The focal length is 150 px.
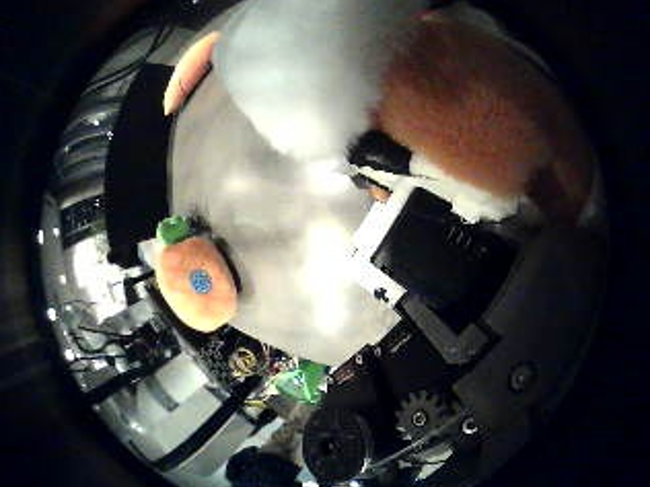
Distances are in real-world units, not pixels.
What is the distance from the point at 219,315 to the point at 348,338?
132 mm

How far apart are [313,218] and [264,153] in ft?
0.246

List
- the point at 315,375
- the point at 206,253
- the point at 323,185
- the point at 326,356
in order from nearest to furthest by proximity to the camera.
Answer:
the point at 323,185, the point at 206,253, the point at 326,356, the point at 315,375

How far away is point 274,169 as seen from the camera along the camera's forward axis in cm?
11.9

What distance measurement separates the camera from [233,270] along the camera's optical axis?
0.559 ft

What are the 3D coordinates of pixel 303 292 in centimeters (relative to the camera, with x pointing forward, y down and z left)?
(14.2, 4.7, 2.0)

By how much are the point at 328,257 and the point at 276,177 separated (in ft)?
0.261

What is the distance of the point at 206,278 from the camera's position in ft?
0.407

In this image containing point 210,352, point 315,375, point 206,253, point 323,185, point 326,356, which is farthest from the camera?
point 315,375

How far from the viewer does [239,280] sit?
0.171 m

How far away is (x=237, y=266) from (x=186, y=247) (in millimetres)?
61

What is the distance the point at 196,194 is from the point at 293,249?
167mm

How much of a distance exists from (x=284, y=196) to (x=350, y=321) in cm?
12.5

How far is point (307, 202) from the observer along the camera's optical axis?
0.386 feet

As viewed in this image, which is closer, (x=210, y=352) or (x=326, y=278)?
(x=326, y=278)

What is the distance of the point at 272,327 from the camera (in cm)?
17.4

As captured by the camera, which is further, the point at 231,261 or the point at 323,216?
the point at 231,261

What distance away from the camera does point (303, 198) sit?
0.387 feet

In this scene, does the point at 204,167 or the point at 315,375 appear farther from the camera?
the point at 315,375

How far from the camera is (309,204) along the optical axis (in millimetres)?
118

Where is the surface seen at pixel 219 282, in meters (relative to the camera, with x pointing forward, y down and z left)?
(0.133, 0.039, 0.105)

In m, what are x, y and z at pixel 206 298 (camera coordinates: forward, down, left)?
(0.119, 0.053, 0.112)

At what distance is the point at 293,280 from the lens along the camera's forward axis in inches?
5.59
